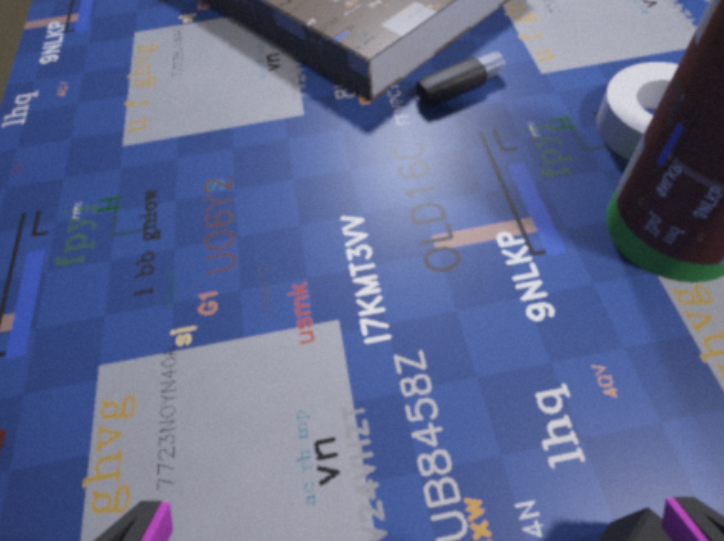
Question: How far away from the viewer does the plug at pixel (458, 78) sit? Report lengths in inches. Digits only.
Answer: 11.8

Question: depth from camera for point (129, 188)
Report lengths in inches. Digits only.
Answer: 11.4

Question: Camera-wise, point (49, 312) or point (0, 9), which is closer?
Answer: point (49, 312)

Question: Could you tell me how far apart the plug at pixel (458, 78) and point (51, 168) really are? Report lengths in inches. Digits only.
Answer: 9.4

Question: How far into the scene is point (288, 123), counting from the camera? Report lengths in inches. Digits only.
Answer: 12.2

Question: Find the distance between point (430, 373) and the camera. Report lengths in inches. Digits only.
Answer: 8.7

